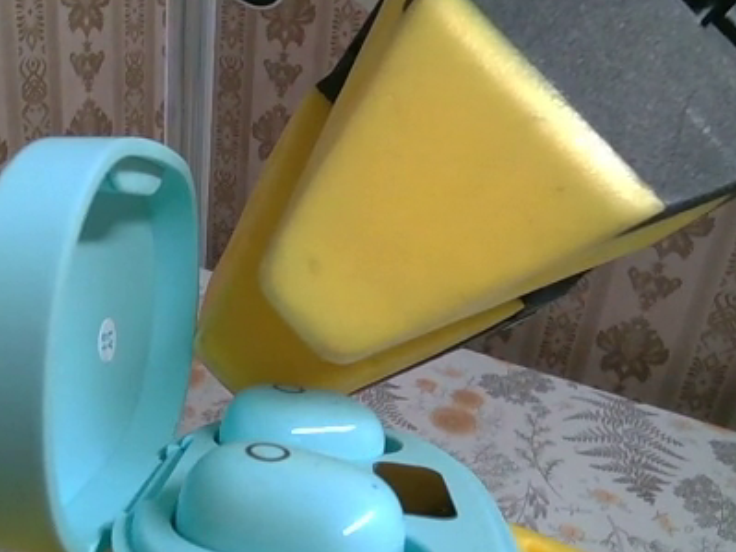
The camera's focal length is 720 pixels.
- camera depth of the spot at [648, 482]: 57.3 centimeters
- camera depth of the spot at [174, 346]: 9.4 centimeters
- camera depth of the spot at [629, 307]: 72.9 centimeters
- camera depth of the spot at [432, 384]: 66.7 centimeters
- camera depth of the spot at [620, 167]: 7.8 centimeters
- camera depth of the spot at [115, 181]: 6.6 centimeters
